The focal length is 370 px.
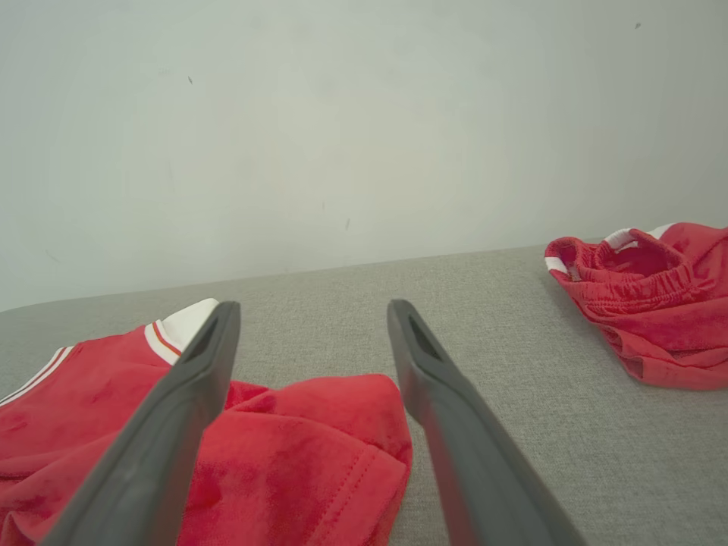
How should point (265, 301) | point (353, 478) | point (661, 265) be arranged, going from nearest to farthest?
point (353, 478) → point (661, 265) → point (265, 301)

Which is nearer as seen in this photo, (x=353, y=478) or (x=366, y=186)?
(x=353, y=478)

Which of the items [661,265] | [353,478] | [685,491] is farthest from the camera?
[661,265]

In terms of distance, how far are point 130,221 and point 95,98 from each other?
0.194 m

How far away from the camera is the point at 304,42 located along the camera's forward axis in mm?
468

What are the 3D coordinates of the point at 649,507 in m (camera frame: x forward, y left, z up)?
(0.170, -0.127, -0.104)

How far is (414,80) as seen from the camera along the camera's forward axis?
19.10 inches

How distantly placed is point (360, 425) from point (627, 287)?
0.613 feet

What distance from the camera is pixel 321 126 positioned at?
515 millimetres

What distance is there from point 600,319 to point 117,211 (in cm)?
67.4

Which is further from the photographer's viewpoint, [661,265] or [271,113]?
[271,113]

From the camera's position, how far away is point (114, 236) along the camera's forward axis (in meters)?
0.607

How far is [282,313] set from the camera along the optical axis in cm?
34.6

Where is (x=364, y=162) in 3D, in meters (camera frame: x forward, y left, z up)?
(0.536, 0.000, 0.159)

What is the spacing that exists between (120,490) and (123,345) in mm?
300

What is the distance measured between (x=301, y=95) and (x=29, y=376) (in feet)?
1.471

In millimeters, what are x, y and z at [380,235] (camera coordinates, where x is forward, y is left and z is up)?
(585, -24, 58)

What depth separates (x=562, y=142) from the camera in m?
0.512

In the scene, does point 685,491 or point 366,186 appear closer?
point 685,491

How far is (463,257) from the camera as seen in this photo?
416 mm

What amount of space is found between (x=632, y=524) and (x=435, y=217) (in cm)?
44.7

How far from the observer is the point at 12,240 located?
621mm

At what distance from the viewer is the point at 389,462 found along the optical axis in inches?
5.99
